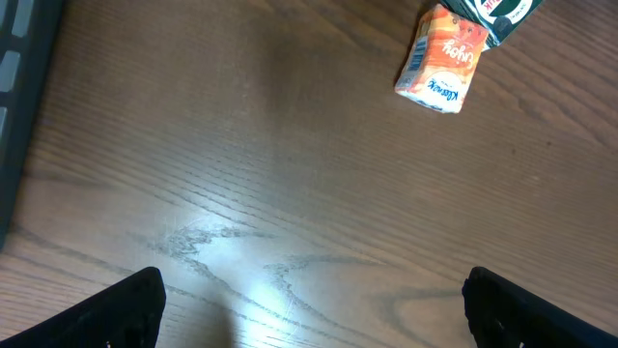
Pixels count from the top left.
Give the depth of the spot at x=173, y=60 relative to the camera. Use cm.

25.1 centimetres

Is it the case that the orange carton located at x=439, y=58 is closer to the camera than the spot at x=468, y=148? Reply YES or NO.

YES

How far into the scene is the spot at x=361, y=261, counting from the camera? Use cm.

30.0 centimetres

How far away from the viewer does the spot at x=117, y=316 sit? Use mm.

73 millimetres

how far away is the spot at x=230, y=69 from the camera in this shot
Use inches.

10.2 inches

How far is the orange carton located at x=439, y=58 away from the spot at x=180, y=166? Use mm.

230 millimetres

